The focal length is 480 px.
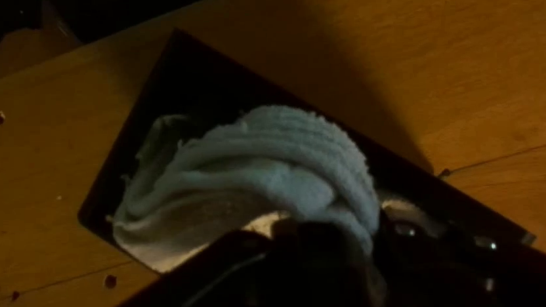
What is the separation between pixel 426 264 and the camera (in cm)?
10.8

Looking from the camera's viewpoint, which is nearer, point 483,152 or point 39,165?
point 483,152

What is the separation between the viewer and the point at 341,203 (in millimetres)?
142

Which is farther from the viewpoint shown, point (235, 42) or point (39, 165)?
point (39, 165)

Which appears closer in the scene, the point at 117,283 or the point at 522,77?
the point at 522,77

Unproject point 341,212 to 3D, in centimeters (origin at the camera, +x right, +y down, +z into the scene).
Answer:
(1.9, 1.7, 13.8)

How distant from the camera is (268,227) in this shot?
0.146 m

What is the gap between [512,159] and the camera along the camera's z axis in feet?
0.907

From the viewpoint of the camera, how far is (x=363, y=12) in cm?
27.9

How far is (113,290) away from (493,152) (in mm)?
248

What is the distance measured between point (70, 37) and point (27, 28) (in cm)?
10.5

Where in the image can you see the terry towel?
(278,161)

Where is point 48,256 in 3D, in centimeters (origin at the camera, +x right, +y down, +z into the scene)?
(-15.1, 6.9, 31.7)

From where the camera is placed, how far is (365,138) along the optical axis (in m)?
0.269

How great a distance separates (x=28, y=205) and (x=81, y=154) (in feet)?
0.173

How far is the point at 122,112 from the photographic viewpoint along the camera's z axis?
0.303m

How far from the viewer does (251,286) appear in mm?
116
